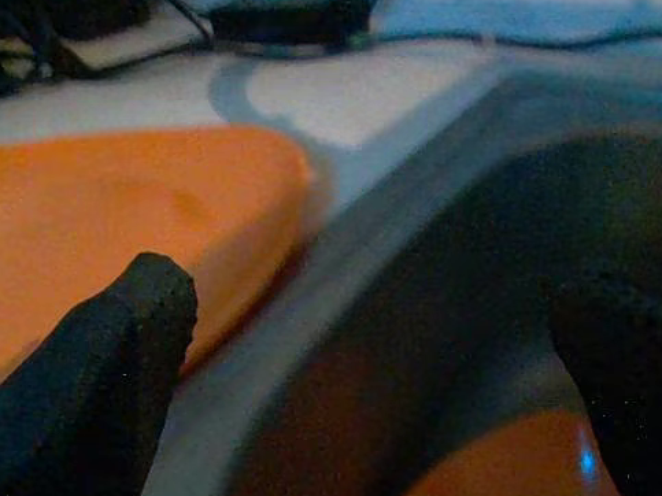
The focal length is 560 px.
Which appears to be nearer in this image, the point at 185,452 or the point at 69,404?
the point at 69,404

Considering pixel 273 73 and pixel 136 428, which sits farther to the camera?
pixel 273 73

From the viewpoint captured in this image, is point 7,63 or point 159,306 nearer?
point 159,306

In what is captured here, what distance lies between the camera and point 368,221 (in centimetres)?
23.3

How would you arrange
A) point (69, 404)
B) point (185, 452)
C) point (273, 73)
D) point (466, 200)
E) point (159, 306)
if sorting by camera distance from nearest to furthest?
point (69, 404), point (159, 306), point (185, 452), point (466, 200), point (273, 73)

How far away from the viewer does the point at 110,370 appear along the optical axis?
0.068 metres

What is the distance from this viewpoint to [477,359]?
31.2 centimetres

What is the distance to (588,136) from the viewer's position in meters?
0.291

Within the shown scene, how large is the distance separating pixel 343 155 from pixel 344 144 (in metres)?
0.013

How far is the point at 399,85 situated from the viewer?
1.185 feet

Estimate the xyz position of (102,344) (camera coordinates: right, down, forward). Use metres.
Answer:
(-0.029, 0.012, 0.070)

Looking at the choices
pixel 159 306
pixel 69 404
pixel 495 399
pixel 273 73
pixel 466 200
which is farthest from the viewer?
pixel 273 73

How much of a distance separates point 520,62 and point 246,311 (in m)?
0.283

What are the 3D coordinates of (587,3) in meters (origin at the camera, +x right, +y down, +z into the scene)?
(0.173, -0.166, 0.363)

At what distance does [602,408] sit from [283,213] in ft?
0.509

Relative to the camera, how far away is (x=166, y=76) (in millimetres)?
425

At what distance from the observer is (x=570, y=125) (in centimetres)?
29.8

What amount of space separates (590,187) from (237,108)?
219 millimetres

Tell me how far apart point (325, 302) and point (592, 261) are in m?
0.198

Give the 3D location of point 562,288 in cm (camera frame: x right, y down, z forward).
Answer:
(4.2, 0.7, 9.8)

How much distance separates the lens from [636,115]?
0.298 m

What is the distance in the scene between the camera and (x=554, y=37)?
377 mm

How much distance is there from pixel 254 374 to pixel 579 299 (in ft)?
0.337
